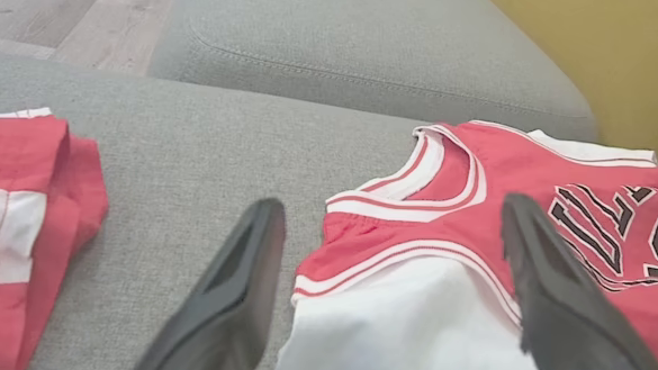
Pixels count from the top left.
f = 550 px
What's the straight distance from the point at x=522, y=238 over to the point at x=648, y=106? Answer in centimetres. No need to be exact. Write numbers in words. seventy centimetres
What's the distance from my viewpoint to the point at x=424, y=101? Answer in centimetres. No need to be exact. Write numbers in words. sixty-two centimetres
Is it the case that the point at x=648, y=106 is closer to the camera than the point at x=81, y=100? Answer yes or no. no
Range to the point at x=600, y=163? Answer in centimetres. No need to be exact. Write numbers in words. forty-one centimetres
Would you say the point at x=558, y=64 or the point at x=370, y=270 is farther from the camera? the point at x=558, y=64
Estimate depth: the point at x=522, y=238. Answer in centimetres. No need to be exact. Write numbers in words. nine centimetres
